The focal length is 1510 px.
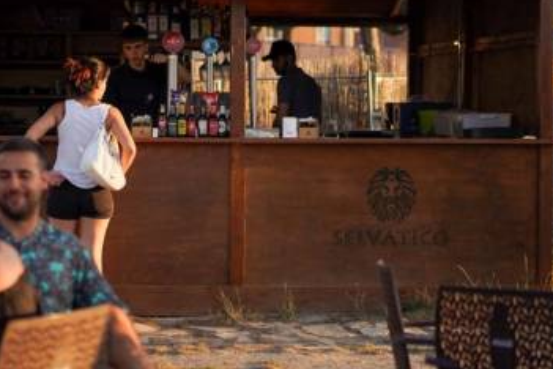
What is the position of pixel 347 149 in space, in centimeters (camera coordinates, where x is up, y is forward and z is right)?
(25, 1052, 49)

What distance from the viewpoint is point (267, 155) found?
10457 mm

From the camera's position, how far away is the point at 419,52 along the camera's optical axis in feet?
48.8

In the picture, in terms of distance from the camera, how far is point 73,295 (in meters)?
5.16

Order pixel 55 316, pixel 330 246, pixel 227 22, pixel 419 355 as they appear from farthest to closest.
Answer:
pixel 227 22
pixel 330 246
pixel 419 355
pixel 55 316

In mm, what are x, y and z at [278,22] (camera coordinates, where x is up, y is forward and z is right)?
(1598, 14911, 17)

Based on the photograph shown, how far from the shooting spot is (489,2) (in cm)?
1259

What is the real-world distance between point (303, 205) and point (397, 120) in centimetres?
206

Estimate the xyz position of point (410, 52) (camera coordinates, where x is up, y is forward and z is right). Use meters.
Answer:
(1.32, 15.22, 1.34)

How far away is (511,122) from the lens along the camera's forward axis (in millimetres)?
11265

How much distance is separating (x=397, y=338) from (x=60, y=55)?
8.68m

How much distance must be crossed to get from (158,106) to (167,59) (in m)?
1.51

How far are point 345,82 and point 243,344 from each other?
9359mm

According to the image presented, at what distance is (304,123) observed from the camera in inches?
420

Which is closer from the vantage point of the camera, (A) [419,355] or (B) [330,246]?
(A) [419,355]

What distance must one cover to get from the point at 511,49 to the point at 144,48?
3.01 meters

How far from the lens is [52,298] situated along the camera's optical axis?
5073 millimetres

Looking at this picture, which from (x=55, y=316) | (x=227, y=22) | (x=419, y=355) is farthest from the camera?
(x=227, y=22)

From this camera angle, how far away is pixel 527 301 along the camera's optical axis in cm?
511

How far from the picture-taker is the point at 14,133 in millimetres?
12287

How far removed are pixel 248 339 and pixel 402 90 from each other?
483 inches

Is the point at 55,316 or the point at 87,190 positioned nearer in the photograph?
the point at 55,316

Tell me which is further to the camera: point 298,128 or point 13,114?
point 13,114
